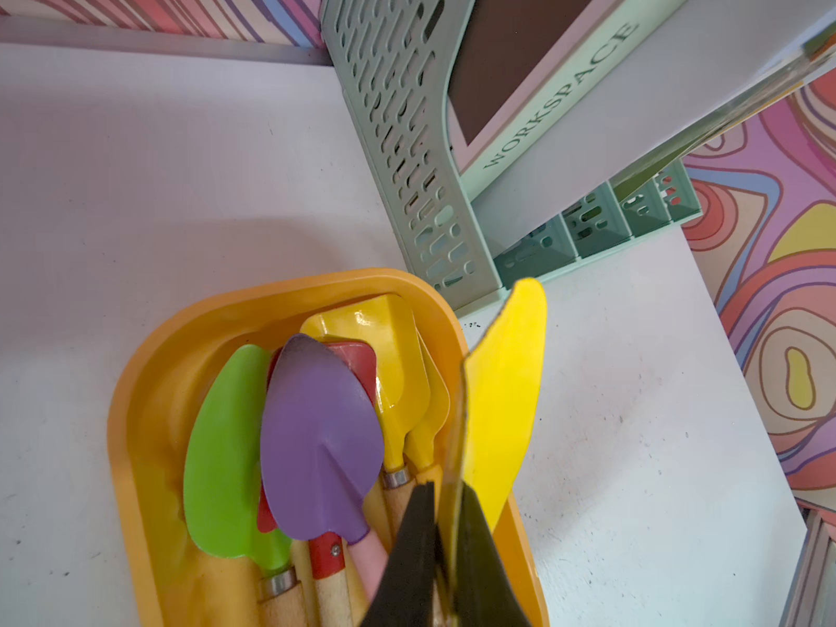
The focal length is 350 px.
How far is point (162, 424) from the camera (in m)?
0.166
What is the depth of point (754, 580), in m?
0.427
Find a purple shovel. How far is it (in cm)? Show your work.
Location: (321, 434)
Edge pixels: (261, 470), (380, 466)
Size in the image = sqrt((380 - 261)**2 + (470 - 466)**2) = 119 px
Actual size ~ 6.4 cm
Depth = focal length * actual size / size in the image = 350 * 6.4 / 119 = 18.8 cm
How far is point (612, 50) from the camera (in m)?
0.151
